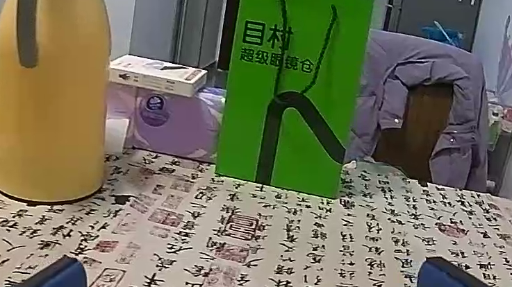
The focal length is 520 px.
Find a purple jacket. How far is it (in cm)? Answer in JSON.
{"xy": [400, 62], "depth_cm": 135.9}
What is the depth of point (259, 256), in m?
0.54
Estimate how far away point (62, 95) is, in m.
0.54
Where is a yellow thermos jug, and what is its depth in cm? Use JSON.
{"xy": [53, 28], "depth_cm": 50.8}
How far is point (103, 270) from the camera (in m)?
0.47
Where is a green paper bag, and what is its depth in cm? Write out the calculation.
Location: (299, 40)
Edges: (228, 77), (356, 98)
Span in pixels = sqrt((356 - 228)^2 + (98 - 77)^2) = 130 px
Physical span ≈ 17.5 cm
Distance from the camera = focal length * physical span / span in pixels = 520 * 17.5 / 130 = 70.0 cm
